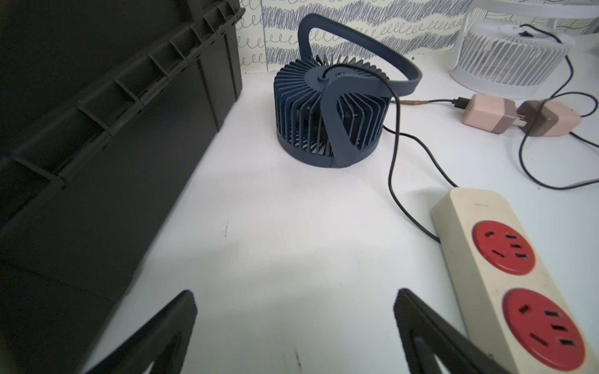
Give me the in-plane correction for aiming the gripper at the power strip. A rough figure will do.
Right: 5 in; down: 1 in.
